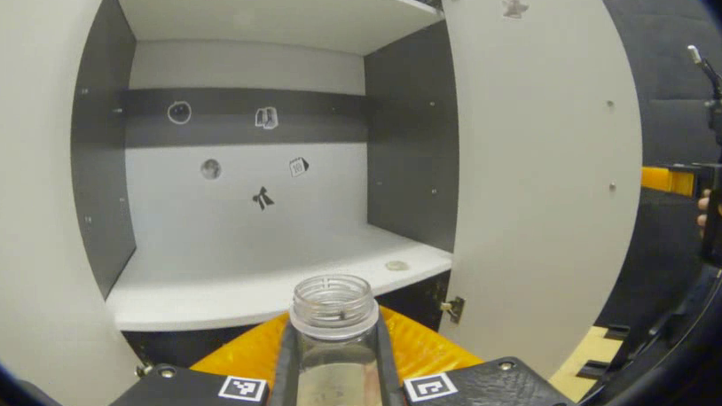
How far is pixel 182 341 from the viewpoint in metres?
0.415

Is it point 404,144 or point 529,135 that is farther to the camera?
point 404,144

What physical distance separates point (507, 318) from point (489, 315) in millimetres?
36

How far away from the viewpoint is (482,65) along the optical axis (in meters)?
0.337

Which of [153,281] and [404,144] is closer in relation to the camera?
[153,281]

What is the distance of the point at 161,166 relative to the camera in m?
0.423

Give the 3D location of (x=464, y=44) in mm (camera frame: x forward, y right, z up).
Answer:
(351, 168, 266)

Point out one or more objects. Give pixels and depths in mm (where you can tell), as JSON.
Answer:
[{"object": "cabinet", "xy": [261, 137], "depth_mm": 511}, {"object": "clear bottle", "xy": [337, 368]}]

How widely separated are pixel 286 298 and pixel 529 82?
43.3cm

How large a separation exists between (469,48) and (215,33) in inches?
17.87

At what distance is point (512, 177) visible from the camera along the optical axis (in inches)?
13.39

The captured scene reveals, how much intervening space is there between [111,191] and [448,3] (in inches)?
25.18

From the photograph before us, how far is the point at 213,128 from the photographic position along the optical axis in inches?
18.10

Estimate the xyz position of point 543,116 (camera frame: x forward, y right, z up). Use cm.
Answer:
(28.3, 22.9, 11.0)

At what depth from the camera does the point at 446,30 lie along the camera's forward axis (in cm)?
37.8

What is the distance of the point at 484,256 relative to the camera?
0.393 meters

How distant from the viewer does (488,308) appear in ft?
1.270

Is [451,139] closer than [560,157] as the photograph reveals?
No
